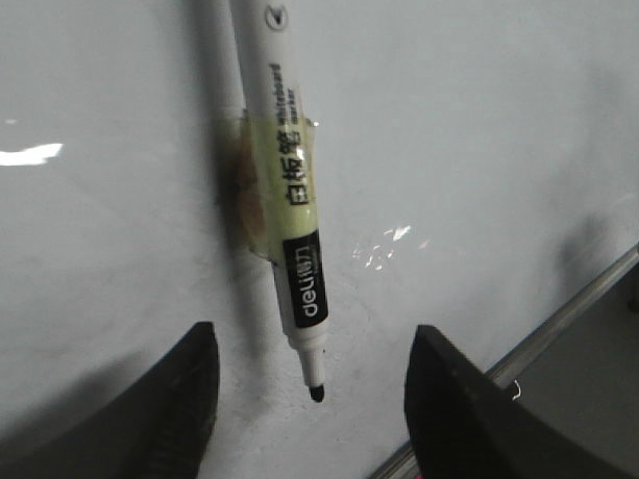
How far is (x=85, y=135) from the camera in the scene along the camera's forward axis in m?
0.12

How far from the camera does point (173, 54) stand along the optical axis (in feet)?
0.43

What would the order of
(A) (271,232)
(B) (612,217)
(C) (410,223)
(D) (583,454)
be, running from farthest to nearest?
(B) (612,217)
(C) (410,223)
(A) (271,232)
(D) (583,454)

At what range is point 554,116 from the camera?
0.33 m

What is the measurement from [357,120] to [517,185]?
0.16 meters

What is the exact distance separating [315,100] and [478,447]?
0.408 feet

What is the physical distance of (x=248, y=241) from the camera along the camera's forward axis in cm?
15.8

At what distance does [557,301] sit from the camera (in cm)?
40.0

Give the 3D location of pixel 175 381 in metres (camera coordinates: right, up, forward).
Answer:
(-0.024, -0.023, 0.086)

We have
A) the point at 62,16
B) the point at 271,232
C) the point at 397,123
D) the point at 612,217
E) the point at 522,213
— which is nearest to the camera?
the point at 62,16

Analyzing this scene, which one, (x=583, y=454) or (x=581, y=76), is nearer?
(x=583, y=454)

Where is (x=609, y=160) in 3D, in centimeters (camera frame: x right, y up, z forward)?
(24.2, 6.6, 43.1)

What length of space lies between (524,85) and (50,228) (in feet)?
0.85

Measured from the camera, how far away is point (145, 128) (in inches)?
5.07

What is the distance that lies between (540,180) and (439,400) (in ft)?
0.90

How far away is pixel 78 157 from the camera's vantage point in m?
0.12

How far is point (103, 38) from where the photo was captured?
0.385ft

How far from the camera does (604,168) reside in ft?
1.40

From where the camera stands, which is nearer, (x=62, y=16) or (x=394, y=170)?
(x=62, y=16)

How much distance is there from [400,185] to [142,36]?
12.5 centimetres

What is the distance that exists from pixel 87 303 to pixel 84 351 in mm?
12

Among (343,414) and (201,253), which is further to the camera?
(343,414)

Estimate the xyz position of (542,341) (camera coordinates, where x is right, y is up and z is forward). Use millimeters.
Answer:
(158, -71, 371)
